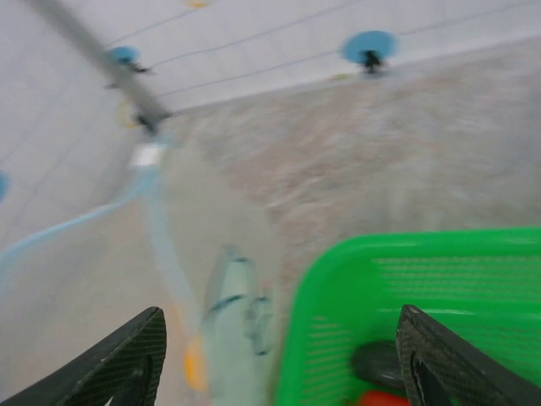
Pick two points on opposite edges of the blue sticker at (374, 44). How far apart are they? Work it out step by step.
Real size ~ 9.0 cm
Edge pixels: (342, 51), (396, 40)
Apparent size = sqrt((396 - 342)**2 + (51 - 40)**2) = 55 px
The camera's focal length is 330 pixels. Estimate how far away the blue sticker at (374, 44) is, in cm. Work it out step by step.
Depth = focal length * real size / apparent size = 330 * 9.0 / 55 = 54.0 cm
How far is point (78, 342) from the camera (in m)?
0.55
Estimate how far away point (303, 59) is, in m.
0.61
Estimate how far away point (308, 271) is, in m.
0.30
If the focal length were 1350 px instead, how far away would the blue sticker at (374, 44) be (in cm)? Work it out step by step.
Depth = focal length * real size / apparent size = 1350 * 9.0 / 55 = 220.9 cm
